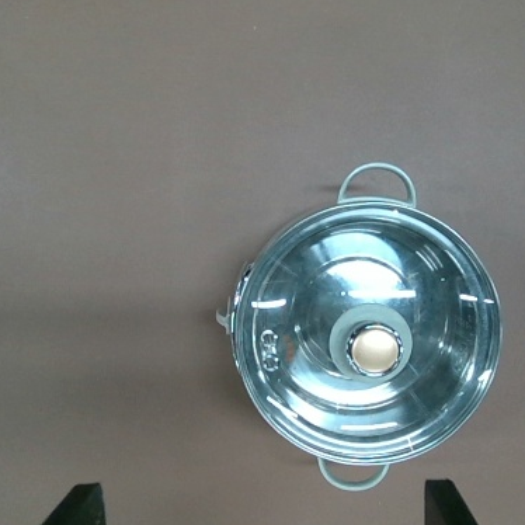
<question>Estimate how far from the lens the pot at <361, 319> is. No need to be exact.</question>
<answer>0.45 m</answer>
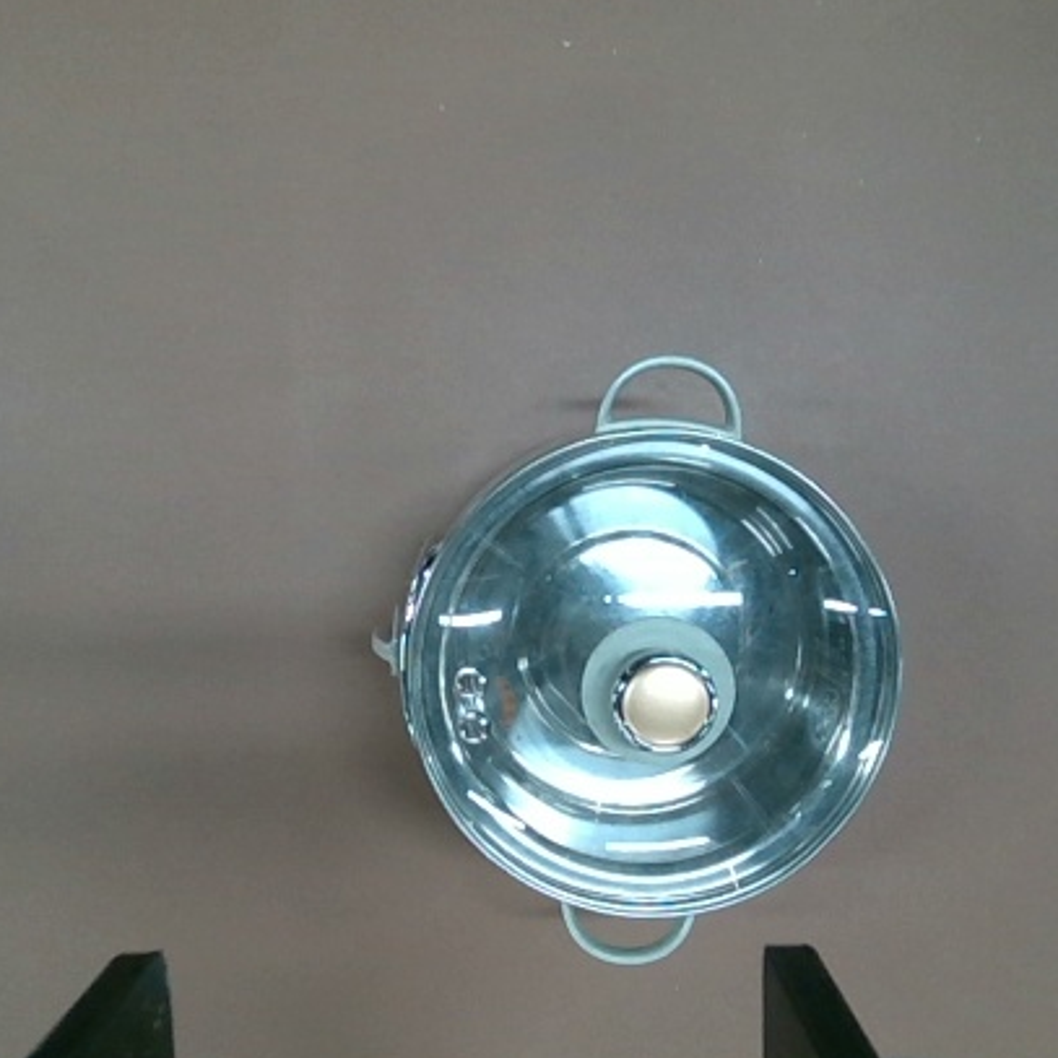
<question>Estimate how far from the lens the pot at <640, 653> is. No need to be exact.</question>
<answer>0.45 m</answer>
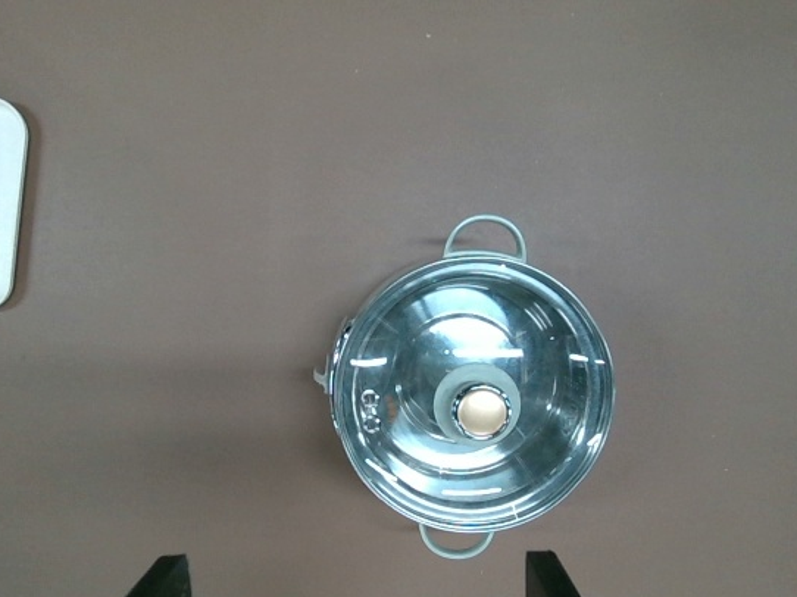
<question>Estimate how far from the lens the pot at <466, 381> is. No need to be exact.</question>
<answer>0.45 m</answer>
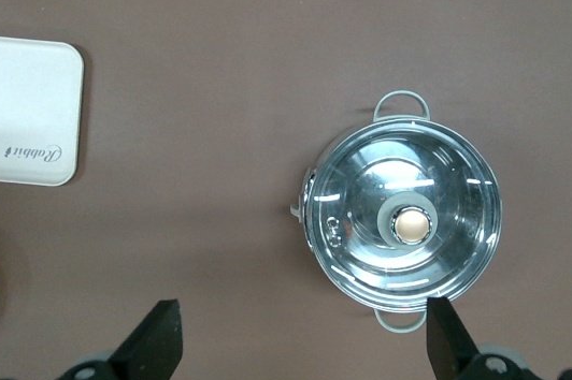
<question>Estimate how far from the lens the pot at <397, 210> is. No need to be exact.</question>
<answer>0.47 m</answer>
